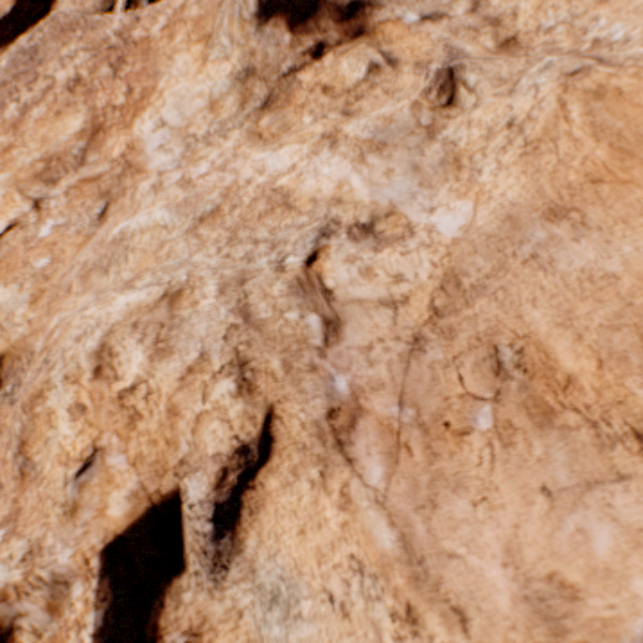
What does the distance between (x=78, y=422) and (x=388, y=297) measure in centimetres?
840

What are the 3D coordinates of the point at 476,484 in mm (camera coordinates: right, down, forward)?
(3390, 3545, 11887)

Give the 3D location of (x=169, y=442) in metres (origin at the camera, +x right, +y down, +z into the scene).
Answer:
(-3.55, 2.93, 13.71)

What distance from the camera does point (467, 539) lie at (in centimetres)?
1070

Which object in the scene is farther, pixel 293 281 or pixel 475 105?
pixel 475 105

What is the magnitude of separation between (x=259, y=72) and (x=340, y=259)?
1187 cm

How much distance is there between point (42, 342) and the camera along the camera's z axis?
19.0 meters

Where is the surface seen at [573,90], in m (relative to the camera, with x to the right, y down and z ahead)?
(7.18, -6.41, 16.75)

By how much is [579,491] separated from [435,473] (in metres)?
3.07

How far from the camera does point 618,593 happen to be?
30.8 feet

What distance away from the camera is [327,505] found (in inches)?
464

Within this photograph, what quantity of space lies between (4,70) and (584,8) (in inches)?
968

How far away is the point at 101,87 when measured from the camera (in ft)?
89.7

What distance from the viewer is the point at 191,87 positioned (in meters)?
25.9

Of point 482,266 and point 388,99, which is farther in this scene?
point 388,99

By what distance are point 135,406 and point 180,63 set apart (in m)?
18.3

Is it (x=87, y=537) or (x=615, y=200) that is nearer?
(x=87, y=537)

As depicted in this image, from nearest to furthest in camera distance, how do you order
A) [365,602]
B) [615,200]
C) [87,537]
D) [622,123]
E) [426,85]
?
1. [365,602]
2. [87,537]
3. [615,200]
4. [622,123]
5. [426,85]

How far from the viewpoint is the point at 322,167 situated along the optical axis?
19371mm

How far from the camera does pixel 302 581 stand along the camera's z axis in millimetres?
11489

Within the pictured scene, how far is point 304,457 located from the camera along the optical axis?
41.6ft

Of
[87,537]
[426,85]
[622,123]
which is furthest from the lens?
[426,85]

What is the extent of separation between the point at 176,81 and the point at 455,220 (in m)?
15.7
